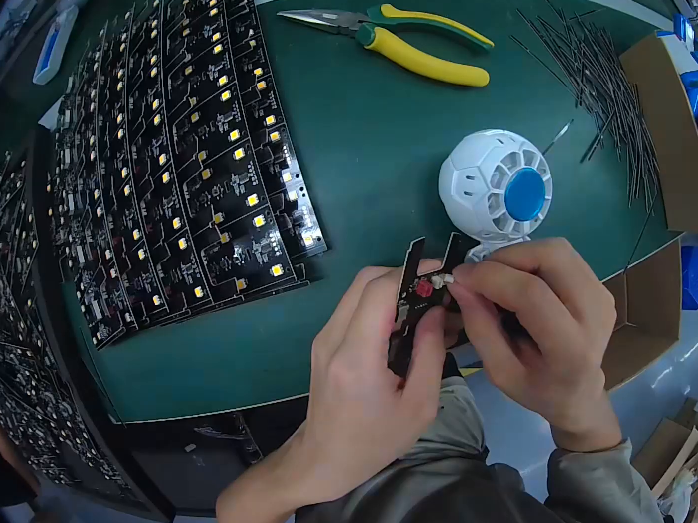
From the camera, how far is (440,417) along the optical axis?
0.329m

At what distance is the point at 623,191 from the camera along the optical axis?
7.23 inches

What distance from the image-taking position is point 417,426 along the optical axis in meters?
0.132

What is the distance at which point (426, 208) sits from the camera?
0.603ft

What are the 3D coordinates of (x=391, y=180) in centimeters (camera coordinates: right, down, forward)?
(2.5, -5.0, 18.1)

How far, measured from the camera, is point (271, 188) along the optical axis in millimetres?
173

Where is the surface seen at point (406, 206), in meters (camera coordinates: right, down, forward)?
(0.035, -0.034, 0.184)

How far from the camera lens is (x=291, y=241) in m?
0.175

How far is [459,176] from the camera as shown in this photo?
5.45 inches

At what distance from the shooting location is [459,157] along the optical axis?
14.0cm

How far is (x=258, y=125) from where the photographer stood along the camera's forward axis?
0.169 m
